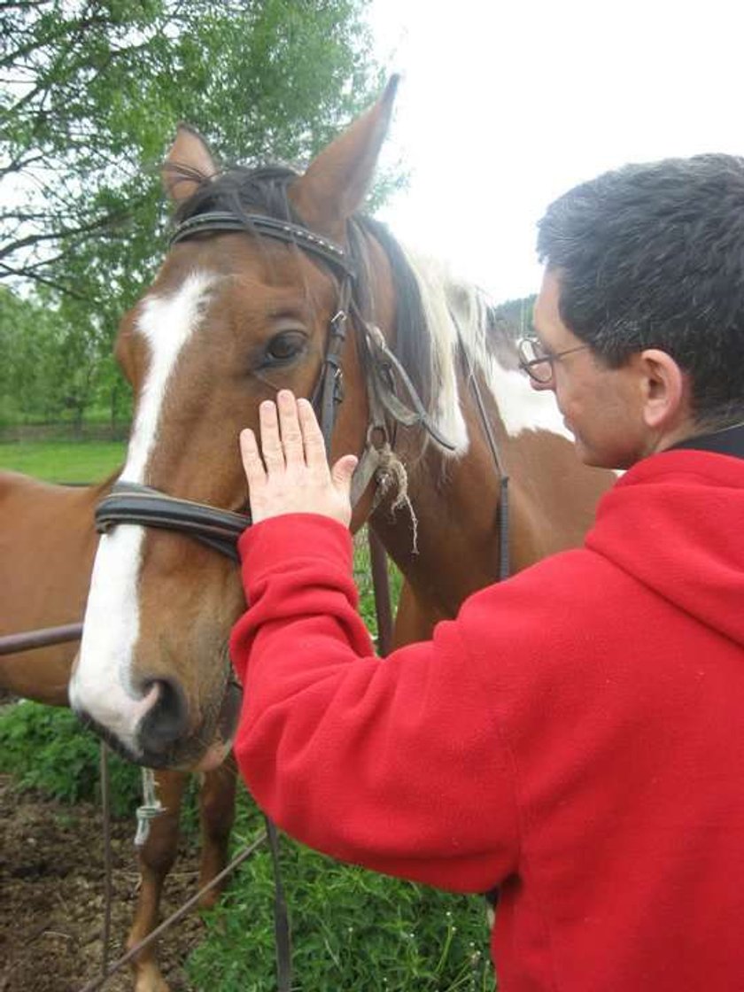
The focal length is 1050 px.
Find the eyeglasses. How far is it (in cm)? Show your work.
Position in the image: (540, 360)
Opposite edges: (519, 358), (587, 347)
Size in the image = √((587 - 519)² + (358 - 347)²) = 69 px
Physical size ≈ 9.0 cm
Distance = focal length × physical size / size in the image = 1050 × 9.0 / 69 = 137.0 cm
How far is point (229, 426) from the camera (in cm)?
153.9
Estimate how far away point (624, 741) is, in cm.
101.9
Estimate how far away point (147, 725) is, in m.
1.395
